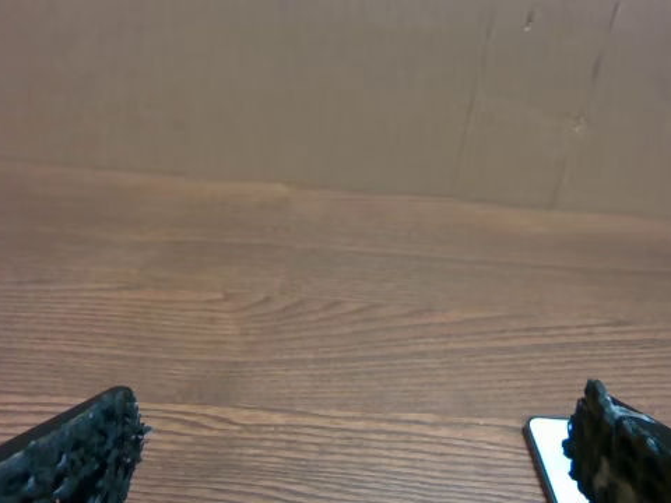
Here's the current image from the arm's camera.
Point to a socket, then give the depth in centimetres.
no socket in view
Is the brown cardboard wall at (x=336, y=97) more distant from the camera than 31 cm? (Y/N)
Y
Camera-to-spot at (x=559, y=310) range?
41.3 cm
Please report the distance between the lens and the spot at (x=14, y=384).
30.7 cm
